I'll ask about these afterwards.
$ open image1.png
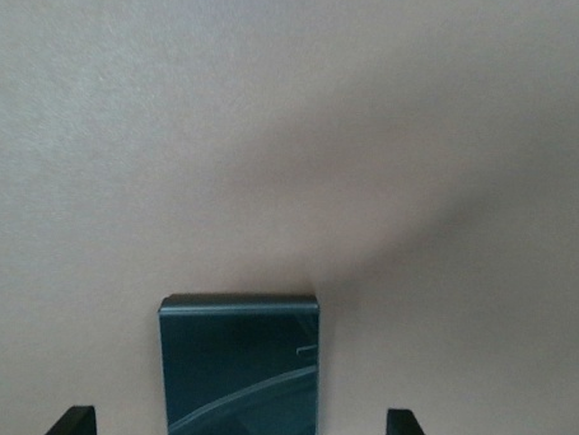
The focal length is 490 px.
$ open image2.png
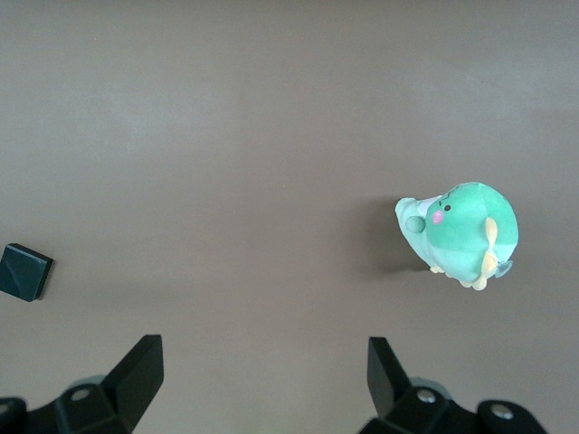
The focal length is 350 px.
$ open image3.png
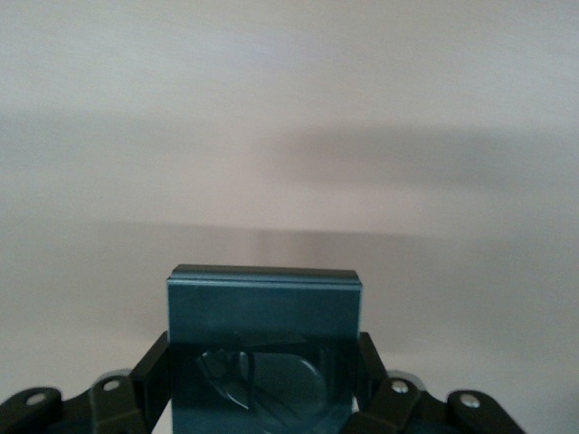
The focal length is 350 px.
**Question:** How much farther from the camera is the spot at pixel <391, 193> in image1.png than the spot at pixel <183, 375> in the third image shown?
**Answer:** 8.9 centimeters

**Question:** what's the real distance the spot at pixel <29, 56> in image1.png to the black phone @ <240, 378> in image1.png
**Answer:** approx. 16.4 centimeters

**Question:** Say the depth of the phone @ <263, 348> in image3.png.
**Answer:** approx. 13.3 centimeters

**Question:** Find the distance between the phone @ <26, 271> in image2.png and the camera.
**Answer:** approx. 59.0 centimeters

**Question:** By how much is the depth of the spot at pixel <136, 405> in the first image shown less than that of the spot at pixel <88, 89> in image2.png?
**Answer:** 31.8 centimeters

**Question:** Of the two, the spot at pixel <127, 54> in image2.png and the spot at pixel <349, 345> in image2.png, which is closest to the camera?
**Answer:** the spot at pixel <127, 54> in image2.png

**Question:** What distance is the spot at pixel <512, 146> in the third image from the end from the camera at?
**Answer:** approx. 22.1 centimeters

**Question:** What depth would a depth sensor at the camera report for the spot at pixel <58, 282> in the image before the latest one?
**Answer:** approx. 61.1 centimeters

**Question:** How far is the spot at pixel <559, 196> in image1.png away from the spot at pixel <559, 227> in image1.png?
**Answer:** approx. 1.4 centimeters

